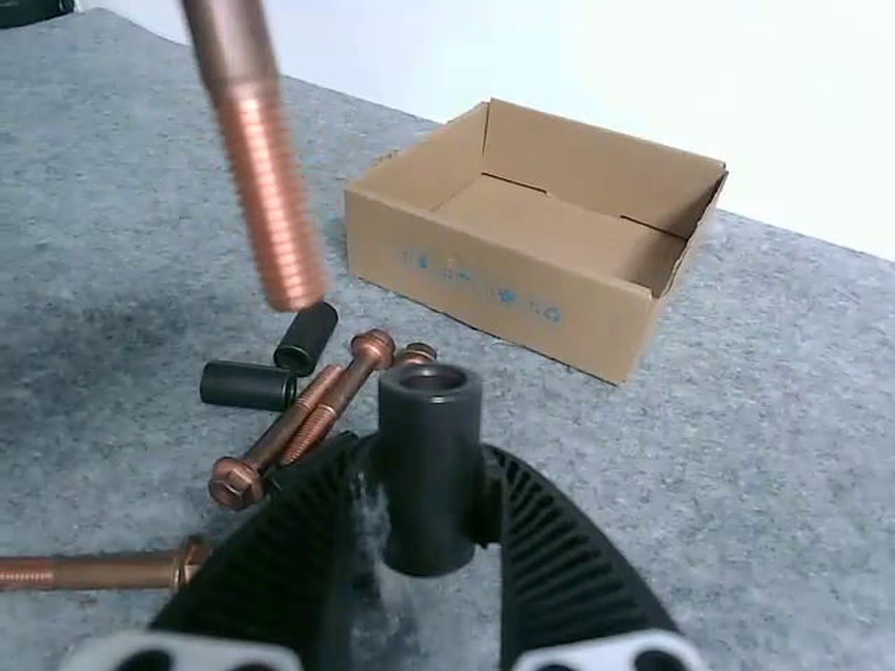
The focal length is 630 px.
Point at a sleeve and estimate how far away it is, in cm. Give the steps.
Position in the image: (431, 411)
Opposite edges: (425, 362), (432, 576)
Apparent size = sqrt((432 - 425)^2 + (576 - 362)^2) = 214 px
Actual size: about 3.8 cm
Distance from the camera = focal length * actual size / apparent size = 630 * 3.8 / 214 = 11.2 cm
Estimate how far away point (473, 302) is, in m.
0.30
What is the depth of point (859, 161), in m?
0.38
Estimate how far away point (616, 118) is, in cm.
43.1
